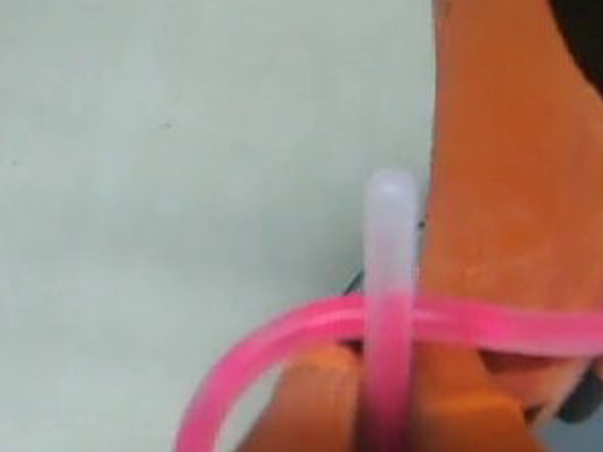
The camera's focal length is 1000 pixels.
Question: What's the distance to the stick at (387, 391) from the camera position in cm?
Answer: approximately 10.3 cm

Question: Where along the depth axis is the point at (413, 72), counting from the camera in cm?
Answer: approximately 41.2 cm

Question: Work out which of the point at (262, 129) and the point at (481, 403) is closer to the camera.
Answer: the point at (481, 403)

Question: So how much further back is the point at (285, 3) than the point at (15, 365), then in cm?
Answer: approximately 10.8 cm

